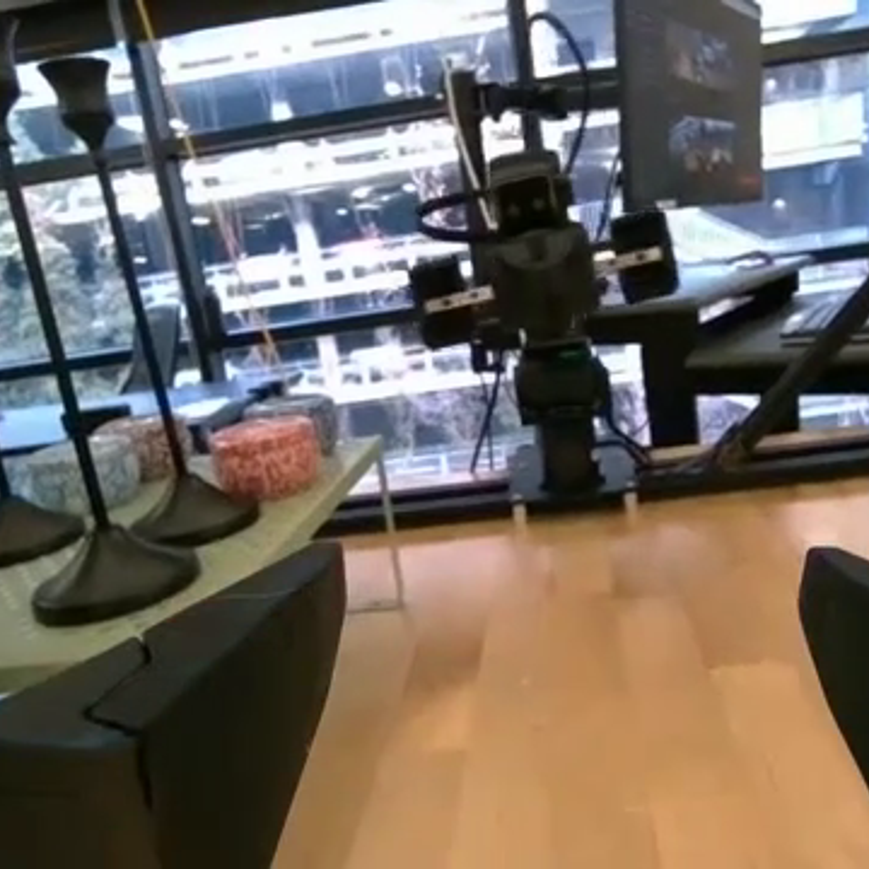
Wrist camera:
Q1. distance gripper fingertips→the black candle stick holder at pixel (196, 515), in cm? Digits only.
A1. 34.0

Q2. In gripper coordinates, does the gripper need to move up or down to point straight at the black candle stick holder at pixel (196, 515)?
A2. down

